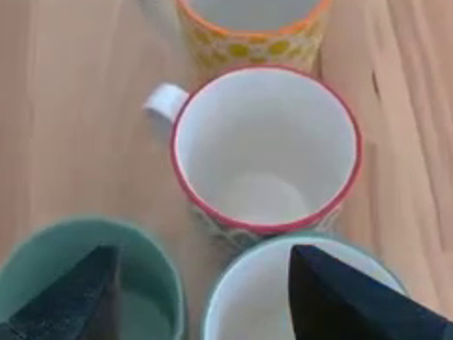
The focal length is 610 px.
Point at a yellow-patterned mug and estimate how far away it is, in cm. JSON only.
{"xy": [236, 0], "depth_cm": 36.0}
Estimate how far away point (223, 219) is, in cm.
25.8
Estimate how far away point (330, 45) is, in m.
0.469
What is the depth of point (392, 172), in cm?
41.6
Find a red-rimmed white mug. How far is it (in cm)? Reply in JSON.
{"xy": [261, 131], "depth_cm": 32.7}
